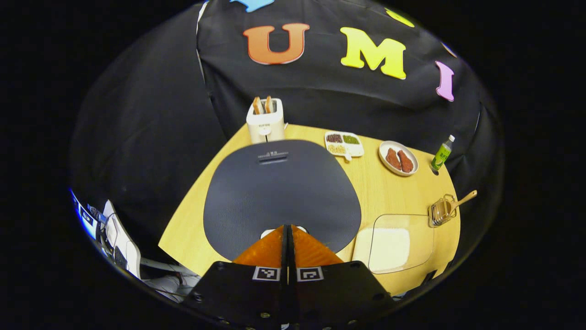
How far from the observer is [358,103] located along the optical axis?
604mm

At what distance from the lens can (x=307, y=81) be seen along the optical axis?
1.863 feet

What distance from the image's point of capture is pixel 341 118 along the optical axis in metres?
0.685

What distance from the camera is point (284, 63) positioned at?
1.661ft

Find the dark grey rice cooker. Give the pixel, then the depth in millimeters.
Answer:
[279, 192], 191 millimeters

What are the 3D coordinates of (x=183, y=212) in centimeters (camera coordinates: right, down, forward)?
(-34.4, 15.9, 34.3)

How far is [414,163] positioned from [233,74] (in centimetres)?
96.0

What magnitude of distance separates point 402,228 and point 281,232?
36.8 centimetres

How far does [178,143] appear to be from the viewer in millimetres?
623

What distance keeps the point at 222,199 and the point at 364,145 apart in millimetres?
569

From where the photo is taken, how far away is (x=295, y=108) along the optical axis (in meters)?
0.689

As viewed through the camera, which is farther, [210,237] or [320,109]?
[320,109]

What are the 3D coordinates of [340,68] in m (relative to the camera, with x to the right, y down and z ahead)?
(0.216, -0.510, 0.491)

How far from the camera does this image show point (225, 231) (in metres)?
0.153

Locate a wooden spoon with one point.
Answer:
(463, 200)

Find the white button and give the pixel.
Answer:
(301, 228)

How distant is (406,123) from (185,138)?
4.084 feet

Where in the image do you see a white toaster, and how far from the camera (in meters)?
(265, 123), 0.407 meters

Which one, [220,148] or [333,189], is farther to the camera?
[220,148]

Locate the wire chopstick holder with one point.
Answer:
[435,212]

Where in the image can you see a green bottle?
[442, 153]

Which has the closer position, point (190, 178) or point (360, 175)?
point (360, 175)

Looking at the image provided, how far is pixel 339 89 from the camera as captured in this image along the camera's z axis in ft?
1.869
